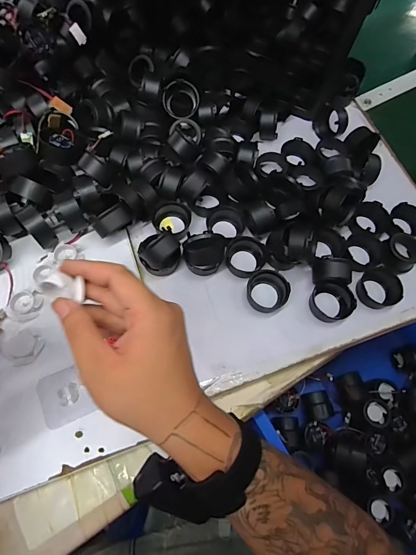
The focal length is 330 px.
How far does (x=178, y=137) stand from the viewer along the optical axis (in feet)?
1.515

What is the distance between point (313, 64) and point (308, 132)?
116 millimetres

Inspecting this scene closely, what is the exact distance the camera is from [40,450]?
347 millimetres

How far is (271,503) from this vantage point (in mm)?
250

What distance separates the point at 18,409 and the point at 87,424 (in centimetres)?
7.6

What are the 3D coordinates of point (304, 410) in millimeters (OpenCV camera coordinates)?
(182, 251, 631)

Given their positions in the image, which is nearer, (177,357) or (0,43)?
(177,357)

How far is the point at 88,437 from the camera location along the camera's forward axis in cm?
35.5

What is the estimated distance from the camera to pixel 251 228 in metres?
0.472

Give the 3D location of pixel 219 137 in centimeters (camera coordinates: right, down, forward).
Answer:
(1.7, -20.6, 49.2)

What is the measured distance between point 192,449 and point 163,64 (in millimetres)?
567

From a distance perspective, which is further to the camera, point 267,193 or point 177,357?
point 267,193

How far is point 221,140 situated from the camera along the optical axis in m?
0.490

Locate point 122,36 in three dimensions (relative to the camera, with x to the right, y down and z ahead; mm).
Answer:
(-141, -397, 551)

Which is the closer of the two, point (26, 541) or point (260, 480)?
point (260, 480)

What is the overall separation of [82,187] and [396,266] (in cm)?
43.9

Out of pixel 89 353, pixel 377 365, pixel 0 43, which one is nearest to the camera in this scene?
pixel 89 353

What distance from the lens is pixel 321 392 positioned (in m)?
0.630

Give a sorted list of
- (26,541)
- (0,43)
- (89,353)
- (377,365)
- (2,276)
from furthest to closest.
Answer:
(377,365) > (0,43) > (2,276) > (26,541) > (89,353)

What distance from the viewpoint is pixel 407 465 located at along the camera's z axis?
1.928 ft

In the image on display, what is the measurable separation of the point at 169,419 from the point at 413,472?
1.877ft

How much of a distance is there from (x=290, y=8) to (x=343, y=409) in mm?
736

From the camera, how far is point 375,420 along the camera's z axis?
0.575 meters
